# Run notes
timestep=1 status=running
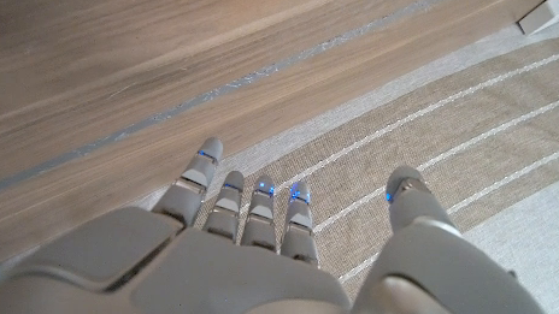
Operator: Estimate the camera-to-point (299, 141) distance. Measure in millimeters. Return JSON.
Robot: {"value_mm": 558}
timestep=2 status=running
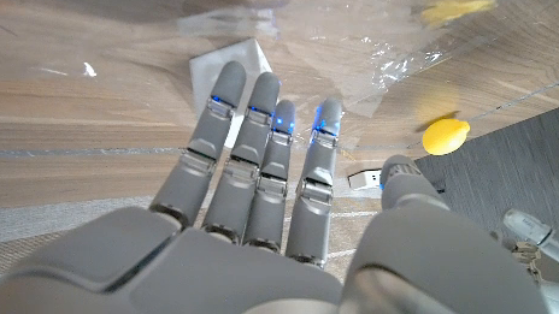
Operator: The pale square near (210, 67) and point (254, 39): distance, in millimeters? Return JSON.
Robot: {"value_mm": 47}
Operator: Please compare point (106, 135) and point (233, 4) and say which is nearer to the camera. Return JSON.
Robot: {"value": "point (233, 4)"}
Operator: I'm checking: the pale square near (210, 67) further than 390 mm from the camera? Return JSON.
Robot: {"value": false}
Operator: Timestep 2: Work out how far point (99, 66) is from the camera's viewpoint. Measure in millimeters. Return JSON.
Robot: {"value_mm": 192}
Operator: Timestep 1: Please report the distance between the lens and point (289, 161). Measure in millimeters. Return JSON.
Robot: {"value_mm": 544}
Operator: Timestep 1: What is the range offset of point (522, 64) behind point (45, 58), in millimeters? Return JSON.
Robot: {"value_mm": 491}
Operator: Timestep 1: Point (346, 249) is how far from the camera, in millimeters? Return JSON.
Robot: {"value_mm": 509}
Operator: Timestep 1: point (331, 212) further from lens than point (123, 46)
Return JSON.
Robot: {"value": true}
